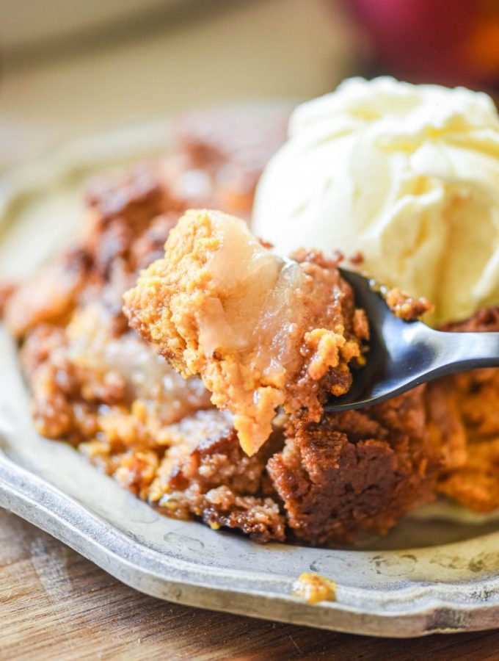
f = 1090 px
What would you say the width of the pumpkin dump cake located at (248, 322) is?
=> 48 mm
